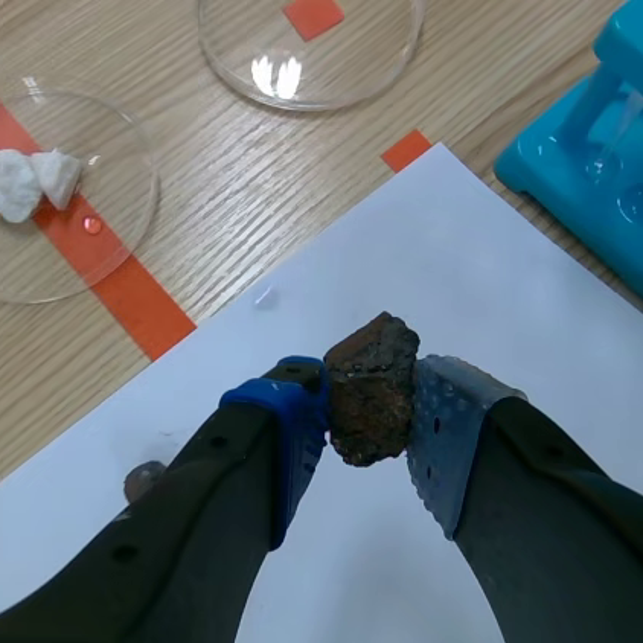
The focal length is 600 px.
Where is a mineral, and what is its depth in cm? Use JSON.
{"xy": [372, 399], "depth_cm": 13.6}
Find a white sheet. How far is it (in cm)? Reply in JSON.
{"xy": [540, 383], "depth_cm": 20.5}
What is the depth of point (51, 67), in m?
0.242
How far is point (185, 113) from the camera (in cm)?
23.6
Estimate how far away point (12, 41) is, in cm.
24.5
